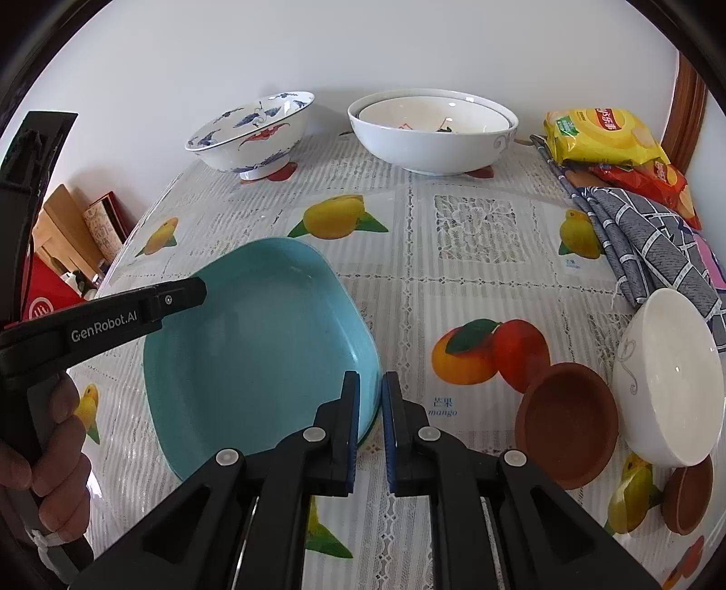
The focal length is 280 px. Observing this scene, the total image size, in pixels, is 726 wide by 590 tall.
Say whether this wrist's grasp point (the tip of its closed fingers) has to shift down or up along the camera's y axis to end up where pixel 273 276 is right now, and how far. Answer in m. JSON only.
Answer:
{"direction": "up", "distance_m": 0.058}

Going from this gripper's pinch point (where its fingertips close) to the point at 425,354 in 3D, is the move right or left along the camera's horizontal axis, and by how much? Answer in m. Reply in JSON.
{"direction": "right", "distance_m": 0.035}

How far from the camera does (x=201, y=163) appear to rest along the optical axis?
1.297ft

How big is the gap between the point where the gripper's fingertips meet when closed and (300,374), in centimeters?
5.2

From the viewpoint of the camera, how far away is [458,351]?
0.172 meters

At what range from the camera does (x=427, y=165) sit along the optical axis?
0.808ft

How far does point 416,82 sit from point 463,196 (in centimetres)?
23.9

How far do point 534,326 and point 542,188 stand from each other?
0.647ft

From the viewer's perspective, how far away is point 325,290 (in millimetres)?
165

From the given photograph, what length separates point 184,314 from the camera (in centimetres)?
16.1

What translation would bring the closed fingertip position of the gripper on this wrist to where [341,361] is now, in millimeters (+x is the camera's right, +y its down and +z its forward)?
(-16, -7, 27)

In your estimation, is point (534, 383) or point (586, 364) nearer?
point (534, 383)

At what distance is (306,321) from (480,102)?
0.360 m

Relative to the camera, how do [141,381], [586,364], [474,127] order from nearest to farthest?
[586,364], [141,381], [474,127]

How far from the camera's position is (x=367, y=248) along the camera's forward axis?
22.8 centimetres

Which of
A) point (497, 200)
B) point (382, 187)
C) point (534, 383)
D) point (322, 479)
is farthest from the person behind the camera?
point (382, 187)

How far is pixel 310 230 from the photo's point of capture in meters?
0.242

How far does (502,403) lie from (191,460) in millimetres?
196

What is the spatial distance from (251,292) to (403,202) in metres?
0.159

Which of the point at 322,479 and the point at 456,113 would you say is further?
the point at 456,113

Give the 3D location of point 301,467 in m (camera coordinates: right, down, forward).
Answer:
(-0.017, 0.040, 0.061)

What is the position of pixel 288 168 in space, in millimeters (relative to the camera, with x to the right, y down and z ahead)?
(-107, -187, 326)

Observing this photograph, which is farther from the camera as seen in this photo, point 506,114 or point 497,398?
point 506,114

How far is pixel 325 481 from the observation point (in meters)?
0.063

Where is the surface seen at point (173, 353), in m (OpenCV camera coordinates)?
(-0.133, 0.030, 0.155)

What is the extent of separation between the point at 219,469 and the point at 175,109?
0.588 meters

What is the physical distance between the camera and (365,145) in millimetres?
262
